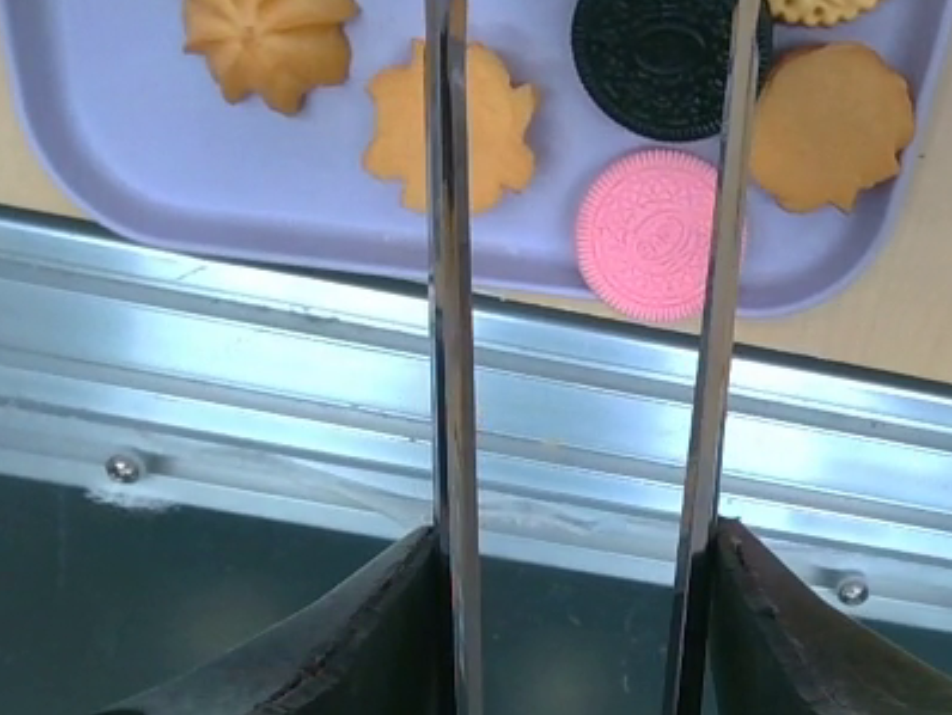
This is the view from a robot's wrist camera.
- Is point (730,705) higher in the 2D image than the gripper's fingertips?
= no
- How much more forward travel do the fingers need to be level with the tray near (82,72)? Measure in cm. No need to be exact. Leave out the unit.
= 14
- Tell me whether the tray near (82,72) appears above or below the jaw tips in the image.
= above
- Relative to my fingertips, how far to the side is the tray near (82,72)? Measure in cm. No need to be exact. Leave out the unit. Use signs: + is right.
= -13
